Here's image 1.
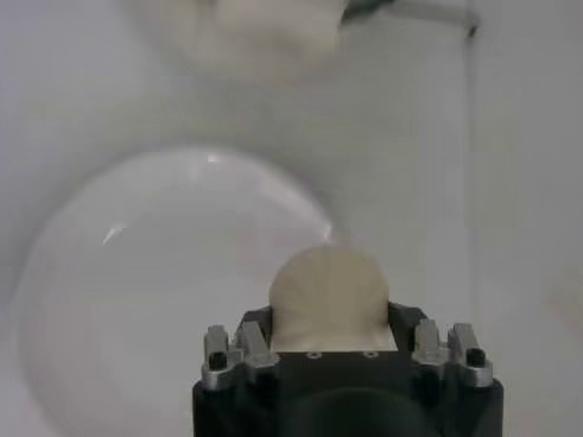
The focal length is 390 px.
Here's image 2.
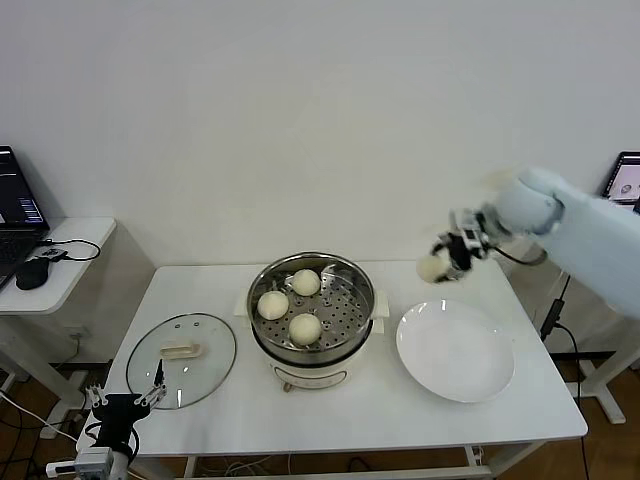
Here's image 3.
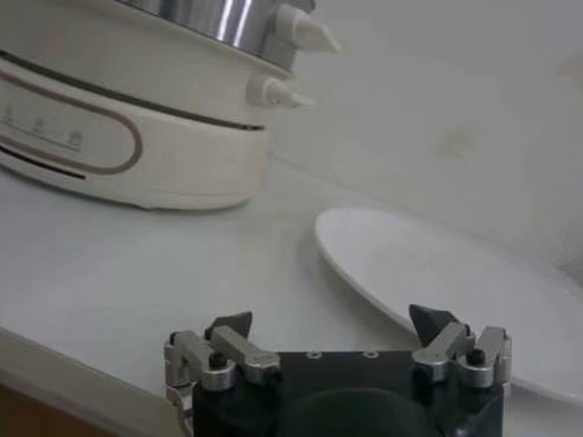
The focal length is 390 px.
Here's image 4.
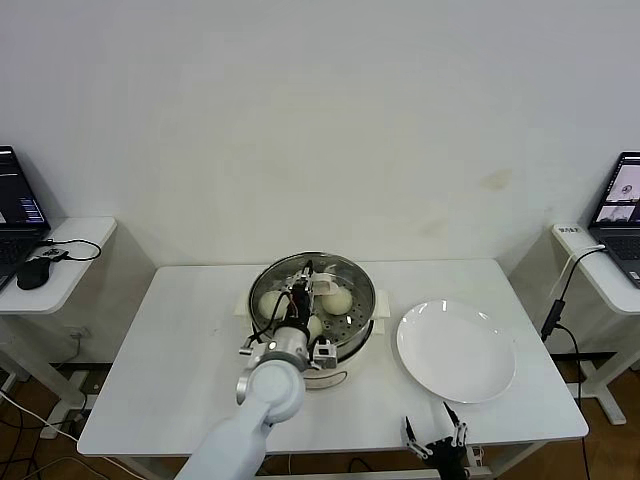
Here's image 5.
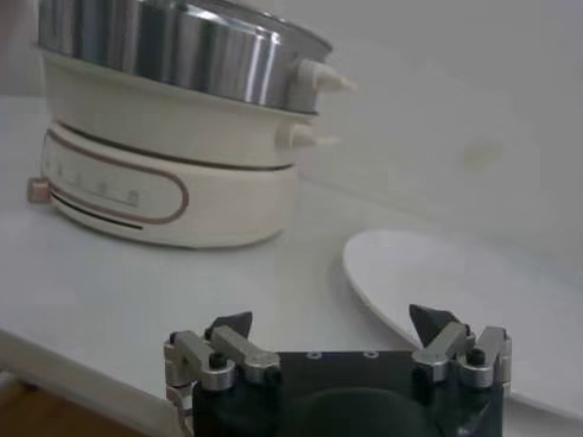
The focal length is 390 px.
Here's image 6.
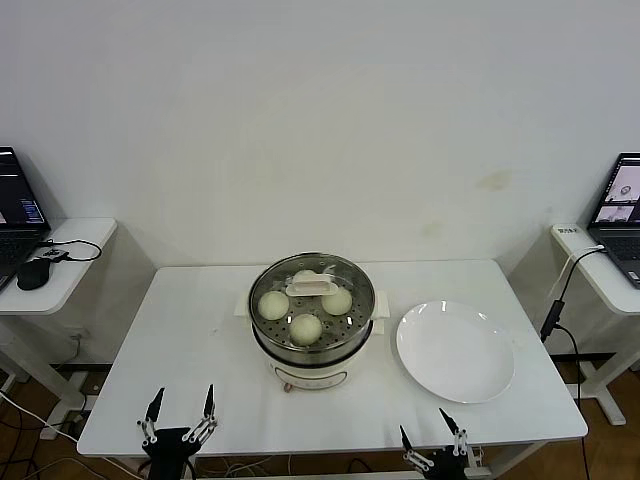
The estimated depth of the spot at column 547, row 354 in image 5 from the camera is 34 cm.
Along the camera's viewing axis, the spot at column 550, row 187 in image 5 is 66 cm out.
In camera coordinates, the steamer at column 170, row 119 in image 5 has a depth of 33 cm.
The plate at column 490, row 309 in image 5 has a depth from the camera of 41 cm.
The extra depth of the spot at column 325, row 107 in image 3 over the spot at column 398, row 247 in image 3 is 27 cm.
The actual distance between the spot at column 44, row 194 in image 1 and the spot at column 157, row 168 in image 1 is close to 10 cm.
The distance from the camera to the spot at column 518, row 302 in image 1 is 54 cm.
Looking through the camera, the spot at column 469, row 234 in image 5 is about 70 cm away.
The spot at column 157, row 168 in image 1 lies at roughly 38 cm from the camera.
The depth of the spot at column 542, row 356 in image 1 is 55 cm.
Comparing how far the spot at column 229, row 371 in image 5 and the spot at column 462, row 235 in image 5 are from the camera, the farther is the spot at column 462, row 235 in image 5.
